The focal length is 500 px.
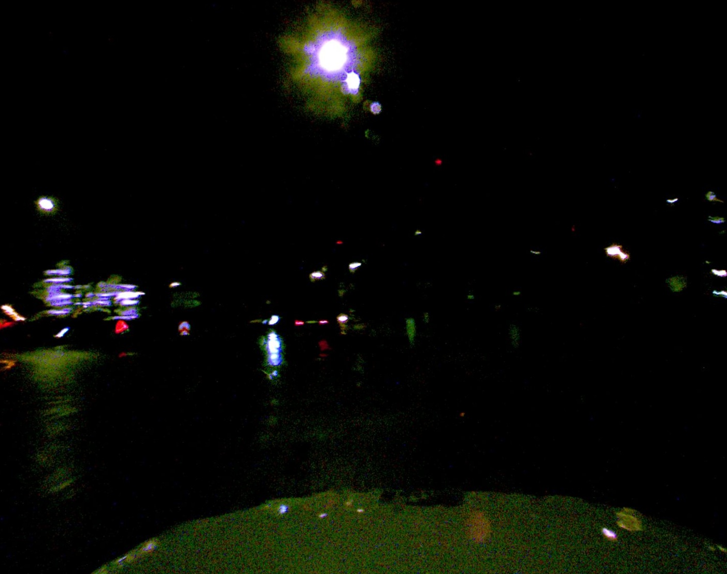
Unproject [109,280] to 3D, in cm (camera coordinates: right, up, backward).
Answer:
(-1624, 39, -3421)

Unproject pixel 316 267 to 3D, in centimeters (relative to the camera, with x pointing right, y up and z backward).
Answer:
(-250, 103, -2793)

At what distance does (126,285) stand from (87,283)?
83.2 inches

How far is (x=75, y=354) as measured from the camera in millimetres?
38492

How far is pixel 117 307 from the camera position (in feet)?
113

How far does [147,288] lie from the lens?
2947cm

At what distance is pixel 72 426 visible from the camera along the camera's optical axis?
7.40 meters

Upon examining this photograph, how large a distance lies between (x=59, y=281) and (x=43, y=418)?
28.3 m

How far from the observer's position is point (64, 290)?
33.3 metres

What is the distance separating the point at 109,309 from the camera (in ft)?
112

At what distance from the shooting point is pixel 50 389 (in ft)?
39.6

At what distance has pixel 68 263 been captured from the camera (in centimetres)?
3340

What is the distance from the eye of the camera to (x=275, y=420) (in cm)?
710

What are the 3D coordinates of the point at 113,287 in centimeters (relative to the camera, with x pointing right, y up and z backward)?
(-1606, -8, -3439)
